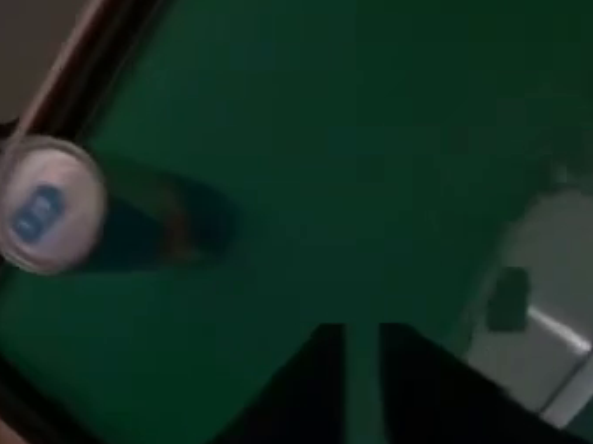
What is the separation between the fingertips and the can at x=79, y=213?

13.9 centimetres.

